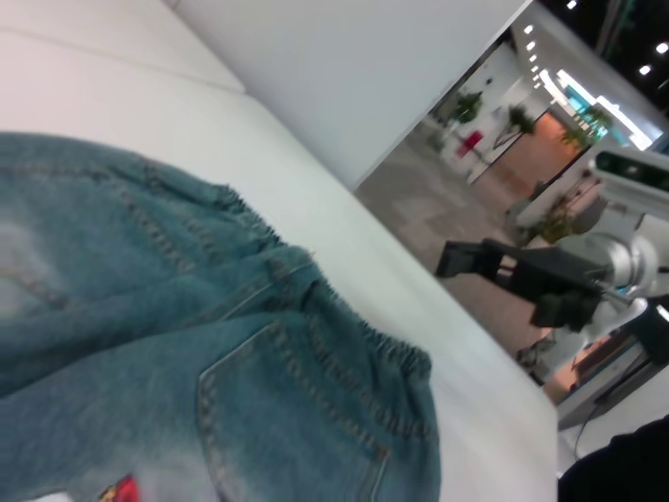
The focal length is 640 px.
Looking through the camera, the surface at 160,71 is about 69.8 cm away.
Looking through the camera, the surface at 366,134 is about 89.2 cm away.
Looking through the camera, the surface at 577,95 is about 511.0 cm away.
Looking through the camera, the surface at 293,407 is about 37.6 cm away.
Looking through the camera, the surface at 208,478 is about 28.2 cm away.
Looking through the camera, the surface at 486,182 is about 524.7 cm away.
